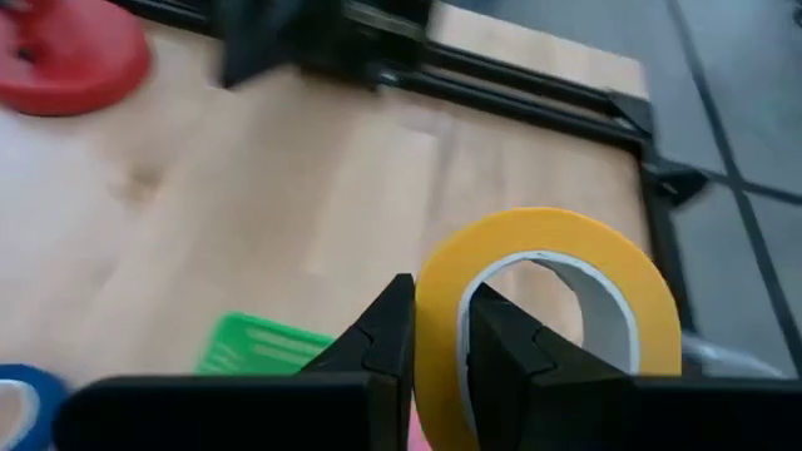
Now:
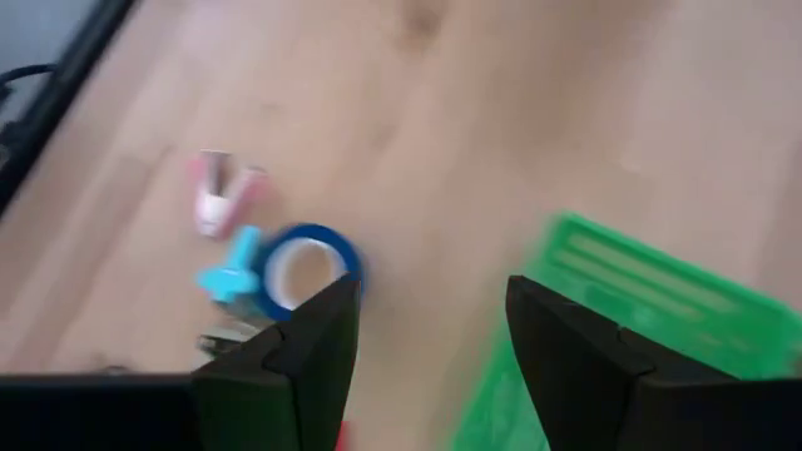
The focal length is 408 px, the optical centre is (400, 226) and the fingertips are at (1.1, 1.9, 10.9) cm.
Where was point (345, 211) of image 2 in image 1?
[56, 342]
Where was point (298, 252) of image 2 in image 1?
out of view
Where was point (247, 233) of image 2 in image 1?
out of view
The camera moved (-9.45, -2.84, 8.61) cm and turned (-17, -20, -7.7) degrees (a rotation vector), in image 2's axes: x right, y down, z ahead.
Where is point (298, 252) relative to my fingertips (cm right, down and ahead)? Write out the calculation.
Match in image 1: out of view, so can't triangulate
Estimated depth: about 25.1 cm
Right of the camera = (x - centre x) * depth / focal length = (298 - 400) * 25.1 / 408 = -6.3 cm
Down from the camera = (y - centre y) * depth / focal length = (252 - 226) * 25.1 / 408 = 1.6 cm
Offset = (right, down, depth) - fingertips = (-6.3, 1.6, 25.1) - (1.1, 1.9, 10.9) = (-7.4, -0.3, 14.2) cm
Between the fingers? no
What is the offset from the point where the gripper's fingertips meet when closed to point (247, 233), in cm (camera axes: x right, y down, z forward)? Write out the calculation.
Match in image 1: out of view, so can't triangulate
Estimated depth: about 24.6 cm
Right of the camera = (x - centre x) * depth / focal length = (247 - 400) * 24.6 / 408 = -9.2 cm
Down from the camera = (y - centre y) * depth / focal length = (233 - 226) * 24.6 / 408 = 0.4 cm
Offset = (right, down, depth) - fingertips = (-9.2, 0.4, 24.6) - (1.1, 1.9, 10.9) = (-10.3, -1.5, 13.7) cm
Between the fingers? no
